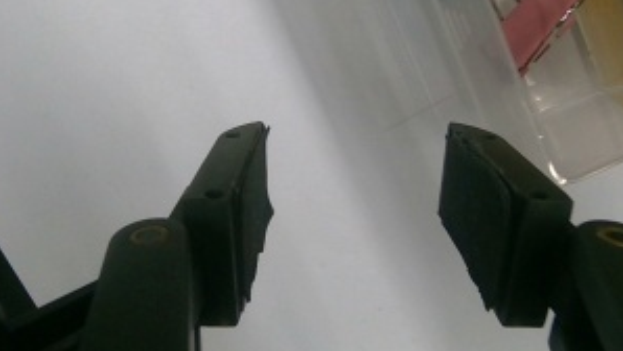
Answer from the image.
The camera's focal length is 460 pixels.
[INFO] deeper of the spot at pixel (258, 109) and the spot at pixel (5, 270): spot at pixel (5, 270)
[INFO] deeper of the spot at pixel (617, 28) and the spot at pixel (203, 264): spot at pixel (617, 28)
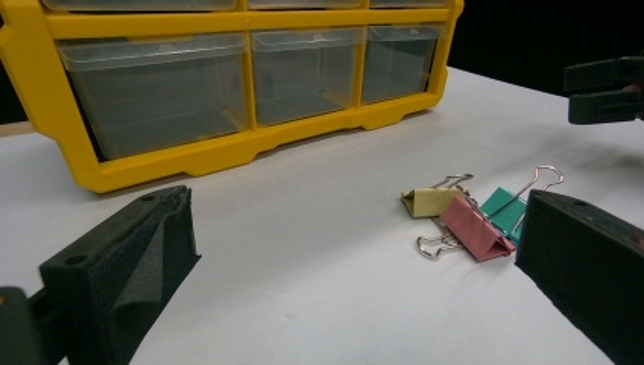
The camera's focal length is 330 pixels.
[INFO] deeper of the spot at pixel (196, 350) and the spot at pixel (220, 130): spot at pixel (220, 130)
[INFO] deeper of the spot at pixel (506, 332) and the spot at pixel (207, 60): spot at pixel (207, 60)
